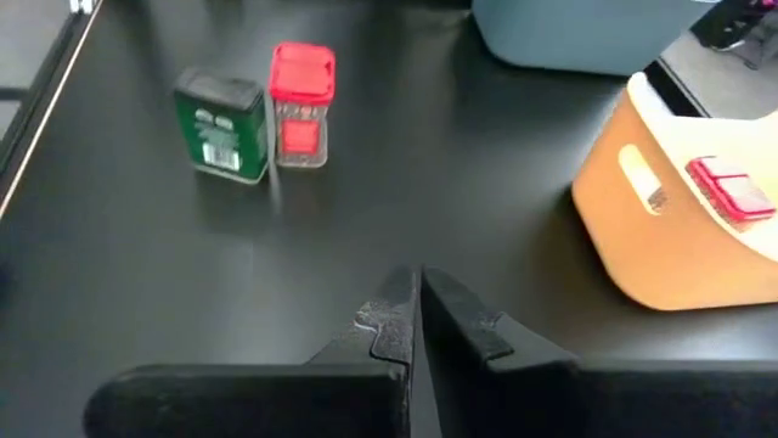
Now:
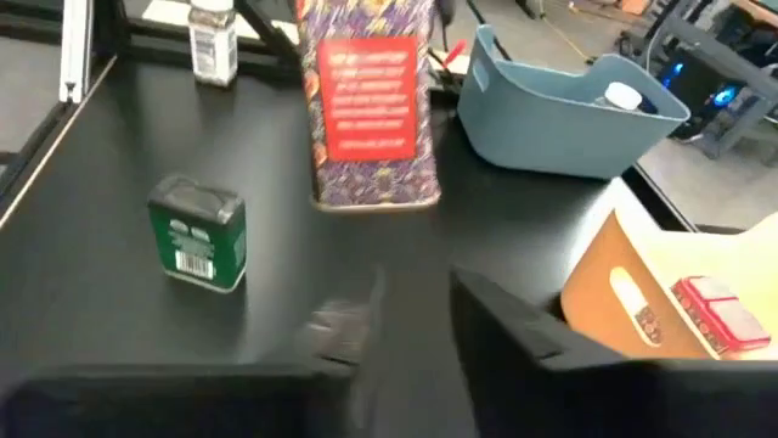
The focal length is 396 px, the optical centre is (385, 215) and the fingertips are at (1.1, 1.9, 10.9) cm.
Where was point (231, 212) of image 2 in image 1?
[252, 98]
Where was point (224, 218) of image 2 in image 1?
[245, 103]
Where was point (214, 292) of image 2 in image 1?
[241, 184]
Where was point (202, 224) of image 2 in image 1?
[225, 112]
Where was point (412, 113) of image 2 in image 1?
out of view
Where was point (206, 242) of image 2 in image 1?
[230, 131]
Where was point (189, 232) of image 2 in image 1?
[213, 122]
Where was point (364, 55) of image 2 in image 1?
out of view
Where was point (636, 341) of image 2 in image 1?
[644, 216]
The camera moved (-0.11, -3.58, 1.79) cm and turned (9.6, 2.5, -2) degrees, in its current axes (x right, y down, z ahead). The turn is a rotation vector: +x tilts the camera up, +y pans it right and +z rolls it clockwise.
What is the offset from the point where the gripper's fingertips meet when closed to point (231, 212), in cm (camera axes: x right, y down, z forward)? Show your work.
Same point in image 1: (252, 98)
Lens distortion: small
Without the rotation = (252, 98) rotated by (-9.6, -2.5, 2) degrees = (241, 161)
Shift in y = 161 - 212 = -51 px
Pixels from centre = 161 - 215 = -54 px
Depth = (focal length · move down - pixels from centre · move ahead) / shift = (396 · (-3.58) - (-54) · 1.79) / (-51) = (-1417.68 - (-96.66)) / (-51) = -1321.02 / (-51) = 25.9 cm
Right of the camera = (x - centre x) · depth / focal length = (231 - 385) · 25.9 / 396 = -10.1 cm
Down from the camera = (y - centre y) · depth / focal length = (212 - 215) · 25.9 / 396 = -0.2 cm
From the fingertips = (right, down, depth) - fingertips = (-10.1, -0.2, 25.9) - (1.1, 1.9, 10.9) = (-11.2, -2.1, 15.0) cm
Between the fingers? no
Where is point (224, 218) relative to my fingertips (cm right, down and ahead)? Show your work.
Same point in image 1: (245, 103)
Lens distortion: small
Without the rotation = (245, 103) rotated by (-9.6, -2.5, 2) degrees = (233, 166)
Shift in y = 166 - 218 = -52 px
Pixels from centre = 166 - 215 = -49 px
Depth = (focal length · move down - pixels from centre · move ahead) / shift = (396 · (-3.58) - (-49) · 1.79) / (-52) = (-1417.68 - (-87.71)) / (-52) = -1329.97 / (-52) = 25.6 cm
Right of the camera = (x - centre x) · depth / focal length = (224 - 385) · 25.6 / 396 = -10.4 cm
Down from the camera = (y - centre y) · depth / focal length = (218 - 215) · 25.6 / 396 = 0.2 cm
From the fingertips = (right, down, depth) - fingertips = (-10.4, 0.2, 25.6) - (1.1, 1.9, 10.9) = (-11.5, -1.7, 14.7) cm
Between the fingers? no
